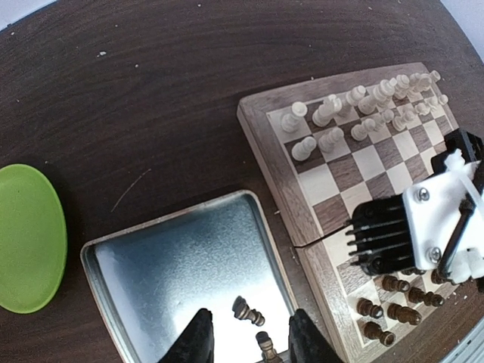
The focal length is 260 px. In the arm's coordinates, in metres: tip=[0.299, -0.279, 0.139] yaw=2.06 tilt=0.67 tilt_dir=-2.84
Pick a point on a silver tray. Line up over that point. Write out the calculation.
Silver tray: at (204, 255)
Where the gripper would land: (229, 280)
Gap right in the image ~ -0.022 m
Gap up in the image ~ 0.023 m
Image right, in the arm's axes = (cos(yaw), sin(yaw)) = (cos(2.06), sin(2.06)) = (-0.470, 0.883)
Image up, in the arm's axes = (-sin(yaw), cos(yaw)) = (-0.883, -0.470)
Move = gap right * image right + gap up * image up = -0.022 * (-0.470, 0.883) + 0.023 * (-0.883, -0.470) = (-0.010, -0.030) m
Goal = tip + move = (0.299, -0.279) + (-0.010, -0.030) = (0.289, -0.309) m
Distance to move = sqrt((-0.010)**2 + (-0.030)**2) = 0.032 m
Already lined up (within 0.02 m)? 0.032 >= 0.02, so no
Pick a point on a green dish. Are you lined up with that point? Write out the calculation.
Green dish: at (32, 222)
Where the gripper would land: (229, 280)
Gap right in the image ~ -0.204 m
Gap up in the image ~ 0.040 m
Image right, in the arm's axes = (cos(yaw), sin(yaw)) = (cos(2.06), sin(2.06)) = (-0.470, 0.883)
Image up, in the arm's axes = (-sin(yaw), cos(yaw)) = (-0.883, -0.470)
Move = gap right * image right + gap up * image up = -0.204 * (-0.470, 0.883) + 0.040 * (-0.883, -0.470) = (0.061, -0.199) m
Goal = tip + move = (0.299, -0.279) + (0.061, -0.199) = (0.360, -0.478) m
Distance to move = sqrt(0.061**2 + (-0.199)**2) = 0.208 m
Lined up (within 0.02 m)? 0.208 >= 0.02, so no
